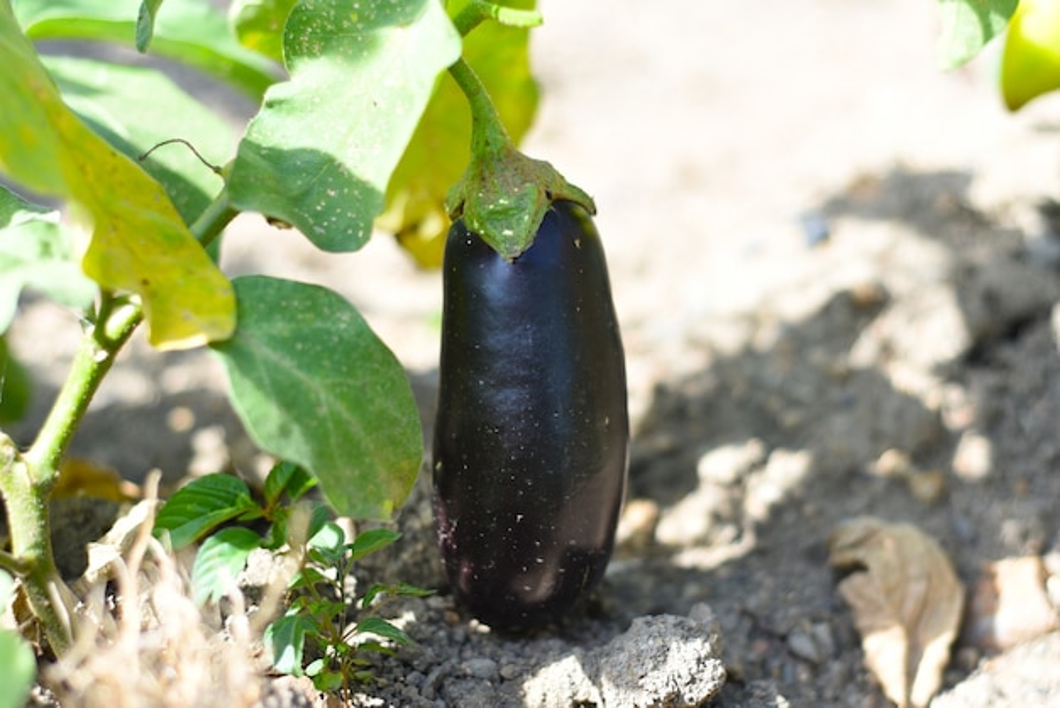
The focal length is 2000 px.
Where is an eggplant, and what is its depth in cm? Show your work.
Pixel: (529, 422)
Endpoints: (522, 629), (556, 202)
Span in the image = sqrt((556 - 522)**2 + (629 - 202)**2) = 428 px
Real span ~ 16.0 cm
Distance from the camera = focal length * real span / span in the image = 2000 * 16.0 / 428 = 74.8 cm
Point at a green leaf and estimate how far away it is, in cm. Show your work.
Pixel: (324, 393)
Endpoints: (241, 278), (400, 503)
Span in the image = sqrt((400 - 241)**2 + (503 - 278)**2) = 276 px
Real span ~ 9.4 cm
Distance from the camera = focal length * real span / span in the image = 2000 * 9.4 / 276 = 68.1 cm
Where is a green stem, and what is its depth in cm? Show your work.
Pixel: (481, 112)
Endpoints: (459, 60), (498, 153)
Span in the image = sqrt((498 - 459)**2 + (153 - 60)**2) = 101 px
Real span ~ 3.7 cm
Distance from the camera = focal length * real span / span in the image = 2000 * 3.7 / 101 = 73.3 cm
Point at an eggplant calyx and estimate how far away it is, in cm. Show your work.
Pixel: (510, 199)
Endpoints: (447, 205), (586, 193)
Span in the image = sqrt((586 - 447)**2 + (205 - 193)**2) = 140 px
Real span ~ 5.1 cm
Distance from the camera = focal length * real span / span in the image = 2000 * 5.1 / 140 = 72.9 cm
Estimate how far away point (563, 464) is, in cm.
75.2
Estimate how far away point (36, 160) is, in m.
0.63
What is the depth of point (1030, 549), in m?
0.88
